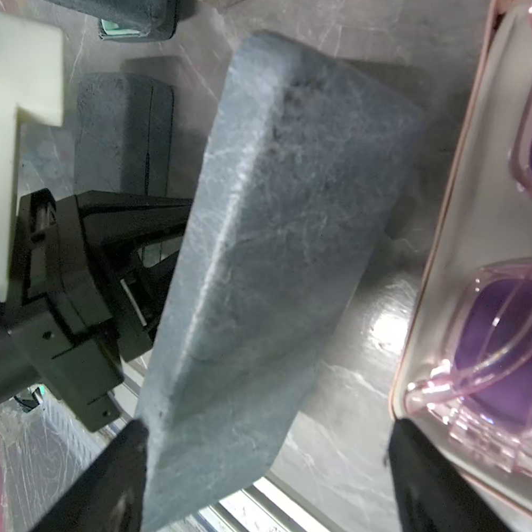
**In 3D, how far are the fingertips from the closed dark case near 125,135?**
17.5 cm from the fingertips.

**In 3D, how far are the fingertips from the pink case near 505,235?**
10.7 cm from the fingertips.

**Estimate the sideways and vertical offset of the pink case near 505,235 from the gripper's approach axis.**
Shift 8.8 cm right and 3.3 cm up.

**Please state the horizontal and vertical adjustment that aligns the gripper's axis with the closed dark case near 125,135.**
You'd move 7.7 cm left and 4.5 cm up.

